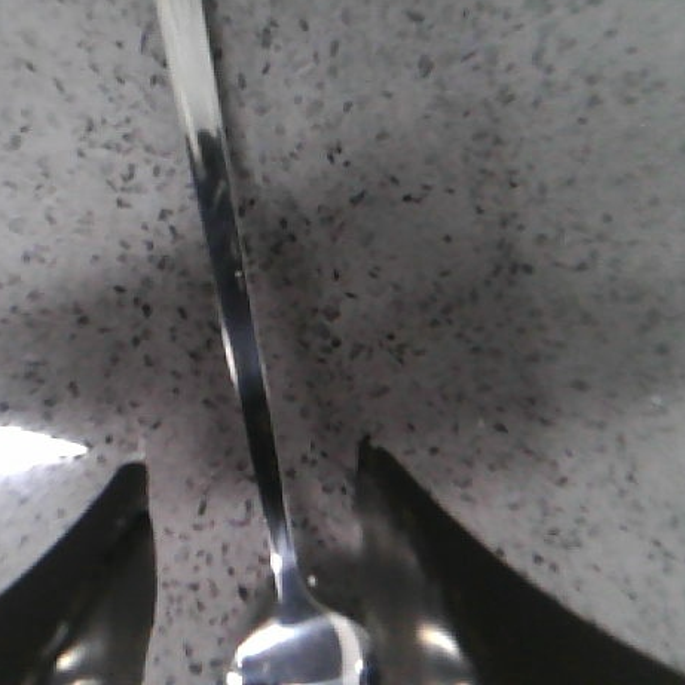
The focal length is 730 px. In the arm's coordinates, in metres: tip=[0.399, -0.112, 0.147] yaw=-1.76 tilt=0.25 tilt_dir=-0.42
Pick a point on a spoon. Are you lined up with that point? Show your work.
Spoon: at (232, 312)
Where the gripper would land: (248, 447)
Gap right in the picture ≈ -0.003 m
Gap up in the picture ≈ 0.028 m
Picture right, in the arm's axes = (cos(yaw), sin(yaw)) = (cos(-1.76), sin(-1.76)) = (-0.188, -0.982)
Picture up, in the arm's axes = (-sin(yaw), cos(yaw)) = (0.982, -0.188)
Move = gap right × picture right + gap up × picture up = -0.003 × (-0.188, -0.982) + 0.028 × (0.982, -0.188) = (0.028, -0.002) m
New position = tip + move = (0.399, -0.112) + (0.028, -0.002) = (0.427, -0.114) m
Distance to move = √(0.028² + (-0.002)²) = 0.028 m
Lined up (within 0.02 m)? 0.028 ≥ 0.02, so no
